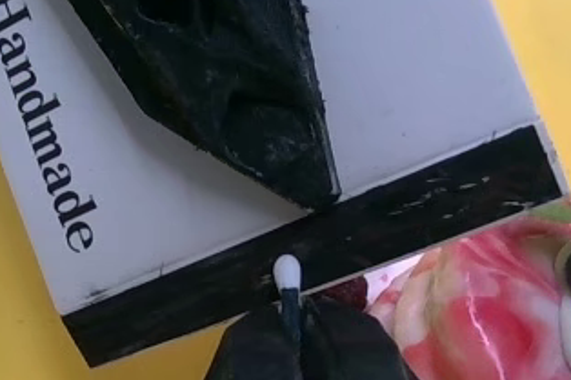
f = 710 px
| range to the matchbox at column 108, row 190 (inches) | 5 |
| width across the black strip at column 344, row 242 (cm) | 1 |
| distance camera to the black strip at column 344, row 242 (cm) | 12 |
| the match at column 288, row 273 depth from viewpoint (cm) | 11 |
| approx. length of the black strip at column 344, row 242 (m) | 0.09 |
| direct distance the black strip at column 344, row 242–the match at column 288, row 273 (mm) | 11 |
